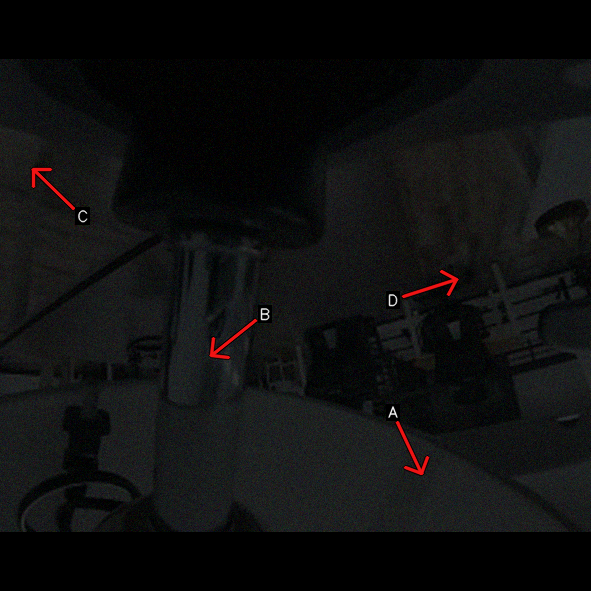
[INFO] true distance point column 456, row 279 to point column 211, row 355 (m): 3.414
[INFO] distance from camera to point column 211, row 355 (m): 0.050
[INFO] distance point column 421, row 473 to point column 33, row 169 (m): 1.526
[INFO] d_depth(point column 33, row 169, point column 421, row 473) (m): 0.914
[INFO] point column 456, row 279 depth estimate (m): 3.092
